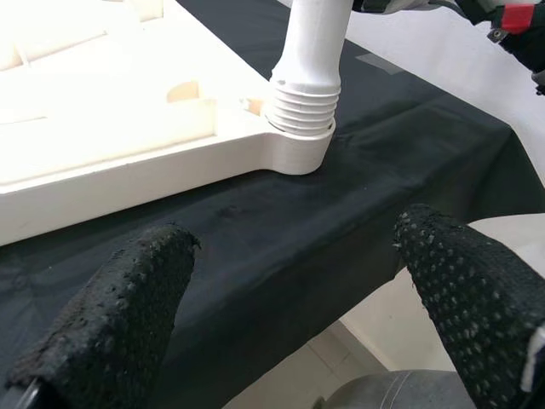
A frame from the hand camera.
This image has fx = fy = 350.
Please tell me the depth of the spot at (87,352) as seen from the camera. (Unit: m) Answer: 0.054 metres
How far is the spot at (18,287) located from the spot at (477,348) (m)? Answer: 0.230 metres
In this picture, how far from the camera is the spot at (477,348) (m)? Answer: 0.067 metres
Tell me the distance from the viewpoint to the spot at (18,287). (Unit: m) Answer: 0.197 metres
